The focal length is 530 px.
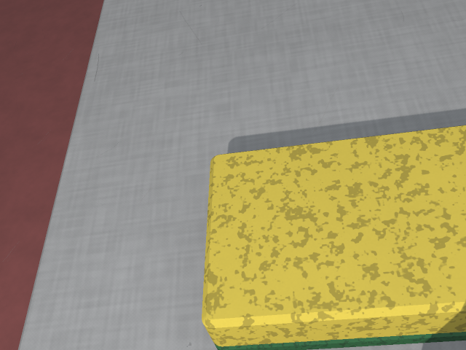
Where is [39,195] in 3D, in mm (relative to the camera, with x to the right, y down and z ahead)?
(-485, 52, 1329)

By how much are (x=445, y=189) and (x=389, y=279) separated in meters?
0.040

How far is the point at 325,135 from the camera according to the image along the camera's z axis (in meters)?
0.237

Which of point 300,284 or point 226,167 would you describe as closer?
point 300,284

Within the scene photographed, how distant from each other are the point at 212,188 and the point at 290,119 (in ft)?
0.224

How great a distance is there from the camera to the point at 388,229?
0.172 m

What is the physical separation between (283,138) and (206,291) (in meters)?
0.093

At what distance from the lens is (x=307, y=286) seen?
0.165 meters

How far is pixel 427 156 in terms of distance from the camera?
0.188m

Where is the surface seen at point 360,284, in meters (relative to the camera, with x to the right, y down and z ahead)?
(0.039, 0.033, 0.162)

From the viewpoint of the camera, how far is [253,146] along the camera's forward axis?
241 mm

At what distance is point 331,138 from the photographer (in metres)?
0.235

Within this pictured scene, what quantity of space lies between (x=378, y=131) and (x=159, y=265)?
0.110 m

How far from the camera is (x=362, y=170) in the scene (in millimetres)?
190

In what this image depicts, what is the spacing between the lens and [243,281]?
0.170 m

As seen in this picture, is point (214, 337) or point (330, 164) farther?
point (330, 164)

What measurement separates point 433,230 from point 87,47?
5.553 feet

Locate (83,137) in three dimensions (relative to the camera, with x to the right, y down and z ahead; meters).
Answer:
(-0.076, -0.019, 0.268)

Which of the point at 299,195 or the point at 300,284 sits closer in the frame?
the point at 300,284

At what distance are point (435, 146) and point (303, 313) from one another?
0.079 metres

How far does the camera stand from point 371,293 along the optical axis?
16.0 centimetres
